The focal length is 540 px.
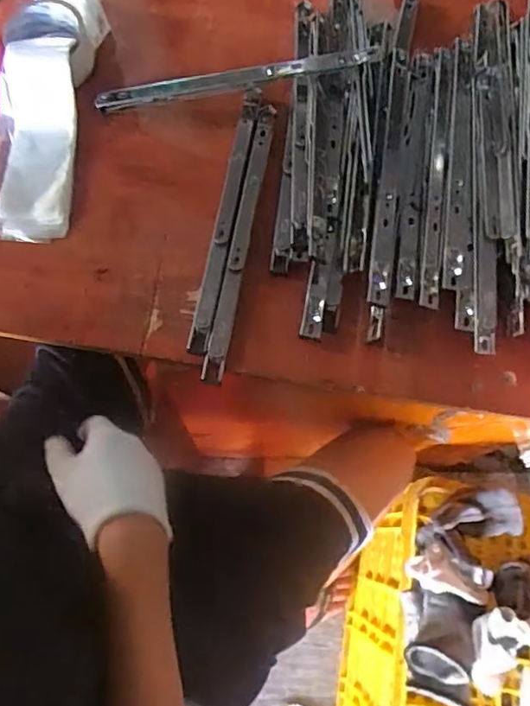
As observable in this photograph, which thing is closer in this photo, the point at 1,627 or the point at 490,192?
the point at 1,627

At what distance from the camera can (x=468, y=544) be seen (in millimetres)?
830

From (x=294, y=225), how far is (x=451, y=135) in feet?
0.626

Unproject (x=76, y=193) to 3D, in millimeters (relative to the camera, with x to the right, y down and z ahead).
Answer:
(-195, -165, 548)

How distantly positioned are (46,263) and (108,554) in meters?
0.281

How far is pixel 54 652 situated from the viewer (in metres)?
0.402

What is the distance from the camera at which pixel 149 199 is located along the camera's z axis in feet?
1.822

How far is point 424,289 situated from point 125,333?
284 mm

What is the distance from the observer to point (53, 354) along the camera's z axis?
0.607 meters

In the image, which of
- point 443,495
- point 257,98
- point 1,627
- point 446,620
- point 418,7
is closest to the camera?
point 1,627

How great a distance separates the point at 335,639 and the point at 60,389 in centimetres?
75.7

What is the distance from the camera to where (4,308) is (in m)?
0.495

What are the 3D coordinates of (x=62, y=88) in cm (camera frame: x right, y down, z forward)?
(-20.6, -26.9, 53.1)

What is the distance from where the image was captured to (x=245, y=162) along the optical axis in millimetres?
561

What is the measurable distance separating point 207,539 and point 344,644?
643mm

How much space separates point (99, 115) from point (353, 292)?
1.090 feet

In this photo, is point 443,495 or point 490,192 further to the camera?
point 443,495

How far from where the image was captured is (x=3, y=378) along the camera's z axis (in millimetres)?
676

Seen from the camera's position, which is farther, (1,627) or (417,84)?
(417,84)

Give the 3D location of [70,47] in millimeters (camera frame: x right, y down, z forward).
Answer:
(-200, -315, 535)

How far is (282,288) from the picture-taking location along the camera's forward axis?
1.720 ft

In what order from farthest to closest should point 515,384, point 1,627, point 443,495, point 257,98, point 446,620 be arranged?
point 443,495 > point 446,620 > point 257,98 > point 515,384 > point 1,627

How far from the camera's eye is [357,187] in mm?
534
